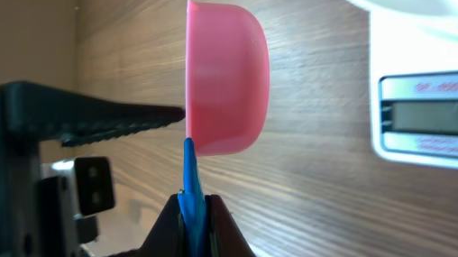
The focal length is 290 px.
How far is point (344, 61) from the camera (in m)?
0.252
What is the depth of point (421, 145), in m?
0.197
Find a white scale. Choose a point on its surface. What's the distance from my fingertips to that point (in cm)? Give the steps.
Where the fingertips would meet: pixel (196, 208), depth ≈ 9.5 cm
White scale: pixel (429, 67), depth ≈ 18.9 cm
Ahead = object depth − fingertip depth = 18.9 − 9.5 = 9.4 cm
Right of the fingertips ≈ 15.3 cm
Down from the fingertips ≈ -5.7 cm
Total distance = √(ahead² + right² + down²) = √(9.4² + 15.3² + (-5.7)²) = 18.8 cm
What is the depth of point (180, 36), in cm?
42.6
